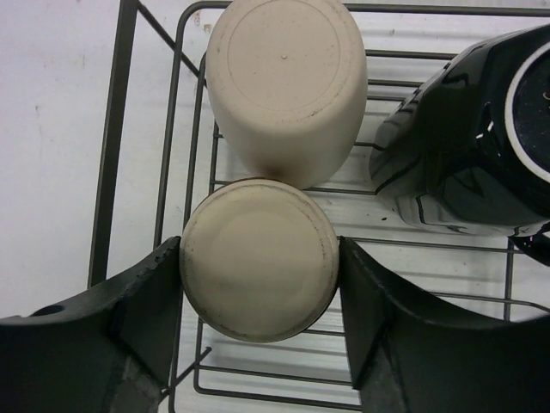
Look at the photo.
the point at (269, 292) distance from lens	127 millimeters
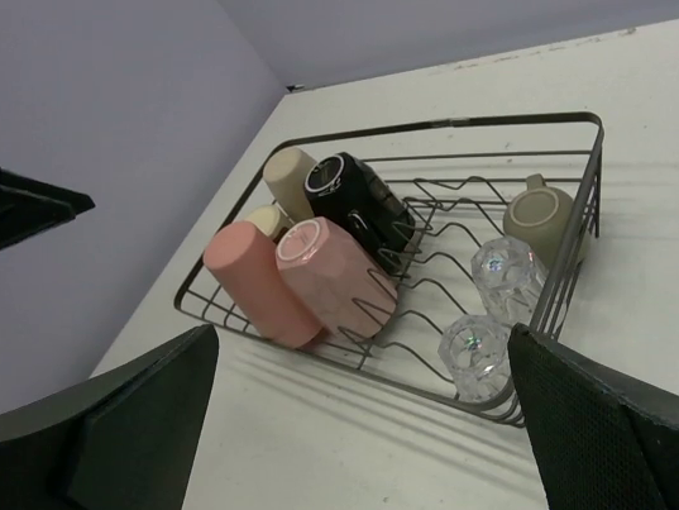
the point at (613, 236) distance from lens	419 millimeters
